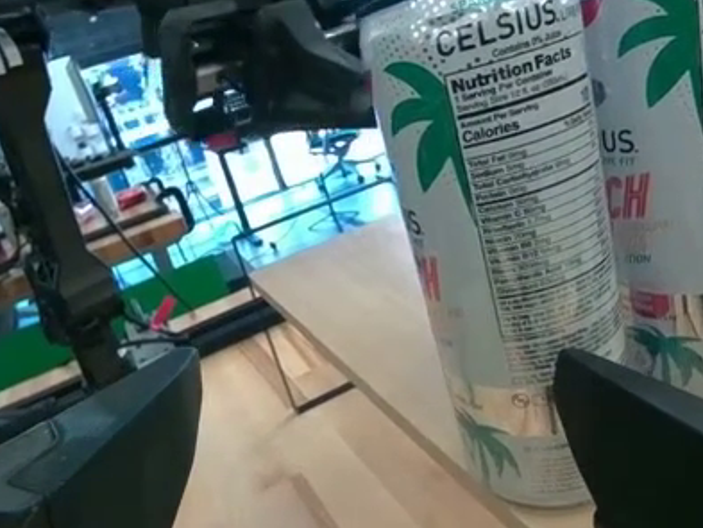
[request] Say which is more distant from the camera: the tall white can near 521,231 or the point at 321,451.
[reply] The point at 321,451, it's more distant.
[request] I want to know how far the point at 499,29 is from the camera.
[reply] Approximately 133 mm.
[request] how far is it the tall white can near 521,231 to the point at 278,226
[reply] Straight line: 3683 mm.
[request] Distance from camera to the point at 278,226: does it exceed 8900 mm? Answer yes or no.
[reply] no
